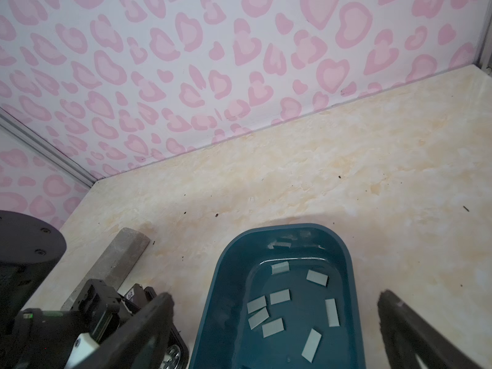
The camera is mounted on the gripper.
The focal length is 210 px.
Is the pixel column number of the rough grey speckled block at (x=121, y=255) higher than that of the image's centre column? No
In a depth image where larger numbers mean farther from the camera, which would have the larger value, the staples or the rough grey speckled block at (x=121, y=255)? The rough grey speckled block
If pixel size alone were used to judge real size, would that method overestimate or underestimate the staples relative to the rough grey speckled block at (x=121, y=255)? Overestimate
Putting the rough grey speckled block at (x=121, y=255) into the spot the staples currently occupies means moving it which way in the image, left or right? Right
